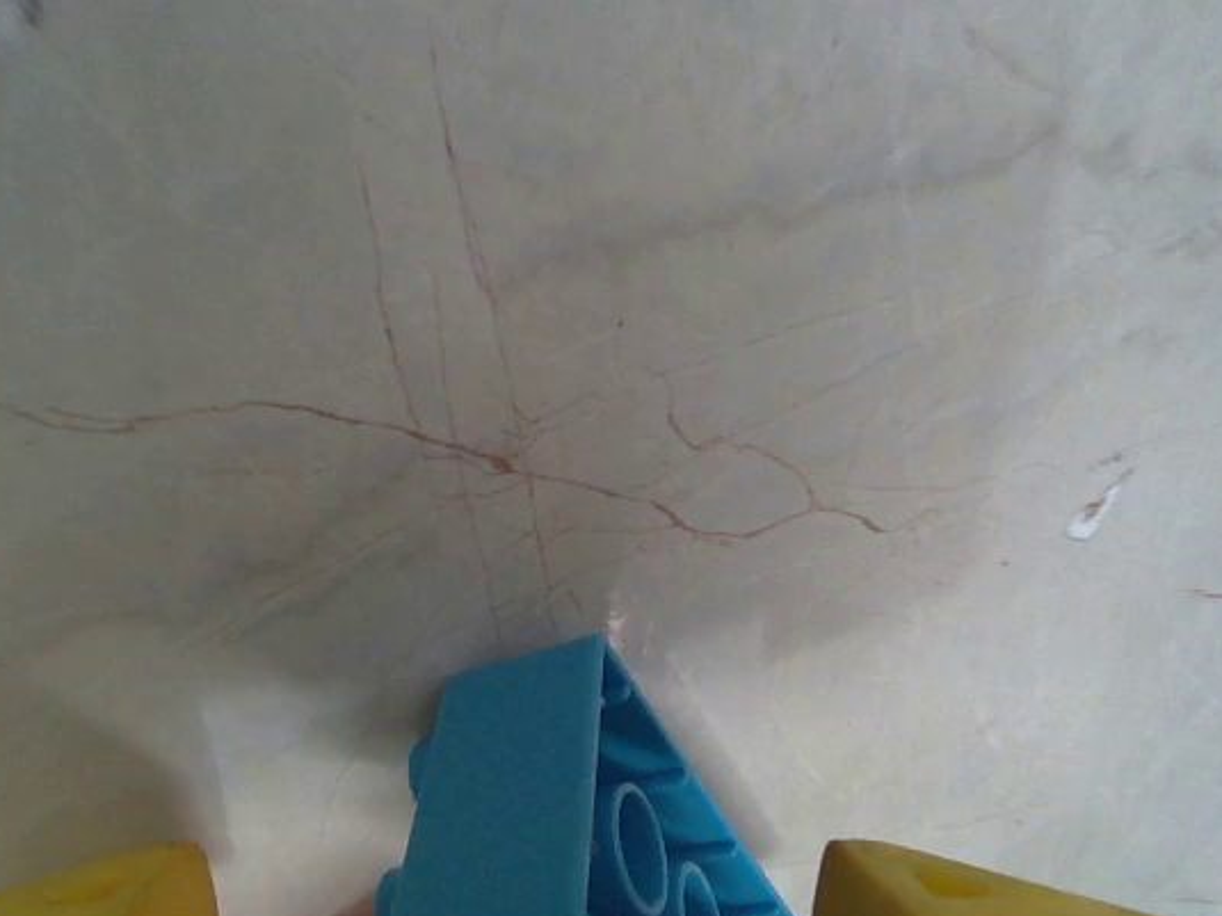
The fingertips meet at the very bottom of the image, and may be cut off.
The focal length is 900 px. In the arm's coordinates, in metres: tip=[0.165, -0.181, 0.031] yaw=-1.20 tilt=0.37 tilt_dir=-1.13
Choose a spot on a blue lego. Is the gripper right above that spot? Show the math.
Blue lego: at (576, 896)
Going straight down, the gripper lands at: (513, 890)
Gap right in the picture ≈ -0.001 m
Gap up in the picture ≈ 0.016 m
Picture right, in the arm's axes = (cos(yaw), sin(yaw)) = (cos(-1.20), sin(-1.20)) = (0.362, -0.932)
Picture up, in the arm's axes = (-sin(yaw), cos(yaw)) = (0.932, 0.362)
Move = gap right * picture right + gap up * picture up = -0.001 * (0.362, -0.932) + 0.016 * (0.932, 0.362) = (0.015, 0.007) m
Target = tip + move = (0.165, -0.181) + (0.015, 0.007) = (0.180, -0.174) m
Distance to move = sqrt(0.015^2 + 0.007^2) = 0.017 m
Lined up (within 0.02 m)? 0.017 < 0.02, so yes
